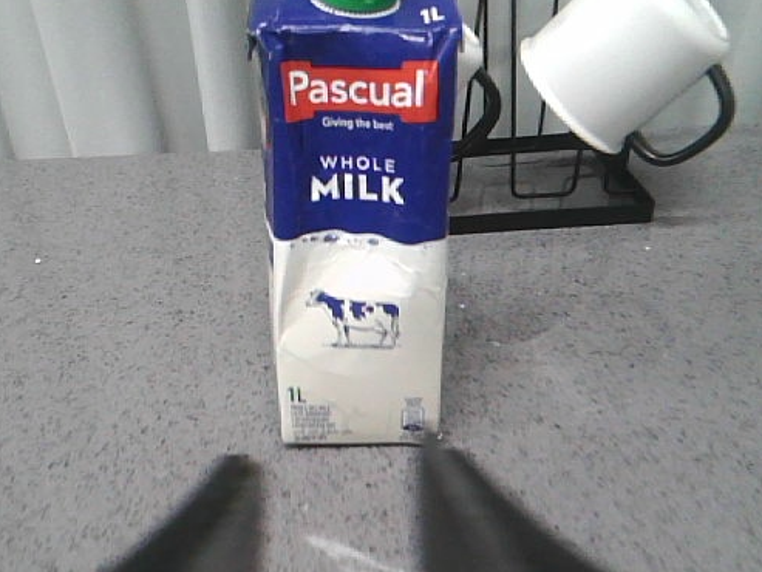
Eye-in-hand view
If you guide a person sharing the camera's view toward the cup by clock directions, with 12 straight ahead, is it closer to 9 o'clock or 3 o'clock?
3 o'clock

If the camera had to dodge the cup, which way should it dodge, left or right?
left

